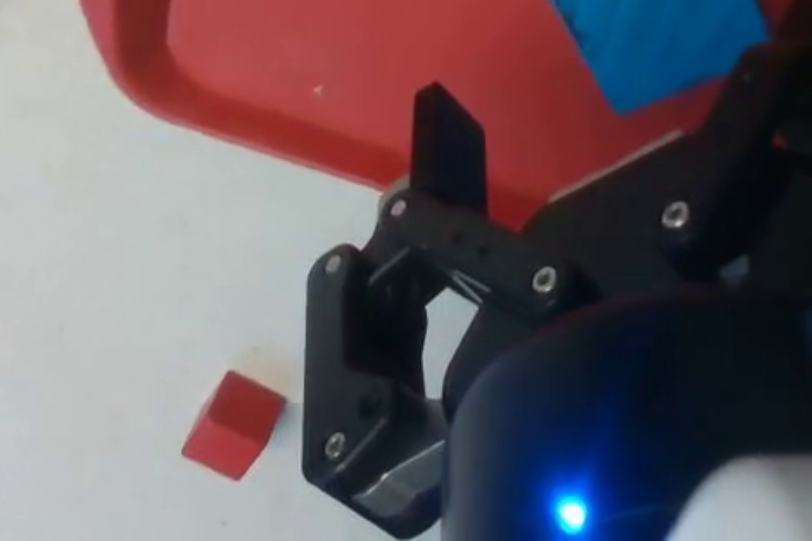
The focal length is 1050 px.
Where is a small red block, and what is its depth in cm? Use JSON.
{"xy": [237, 420], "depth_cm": 45.2}
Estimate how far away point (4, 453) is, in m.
0.52
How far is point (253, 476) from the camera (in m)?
0.51
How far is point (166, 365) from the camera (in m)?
0.47
